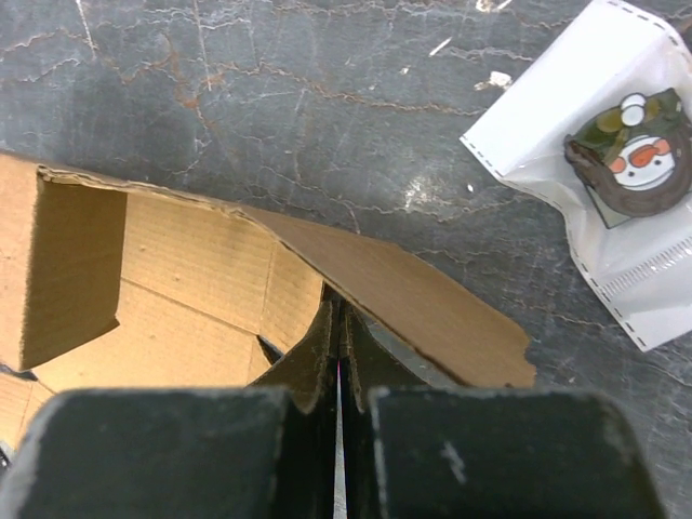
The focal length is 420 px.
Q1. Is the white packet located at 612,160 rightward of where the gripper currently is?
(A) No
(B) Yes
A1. B

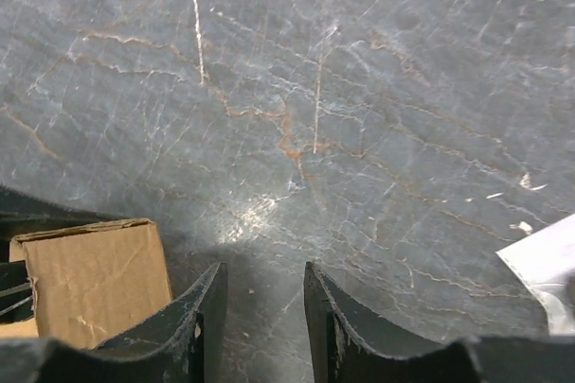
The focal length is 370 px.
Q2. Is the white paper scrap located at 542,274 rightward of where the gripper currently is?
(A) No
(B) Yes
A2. B

